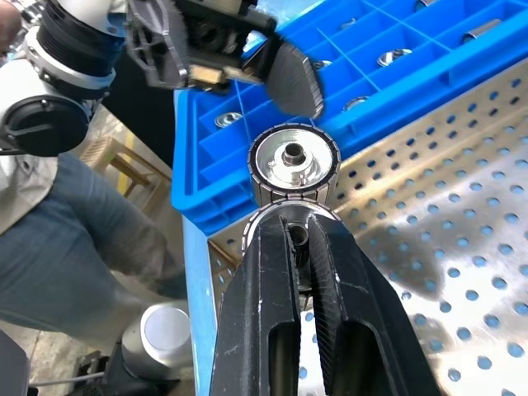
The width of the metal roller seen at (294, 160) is 33 mm.
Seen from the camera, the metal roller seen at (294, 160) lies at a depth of 112 mm.
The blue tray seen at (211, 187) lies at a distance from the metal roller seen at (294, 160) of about 141 mm.
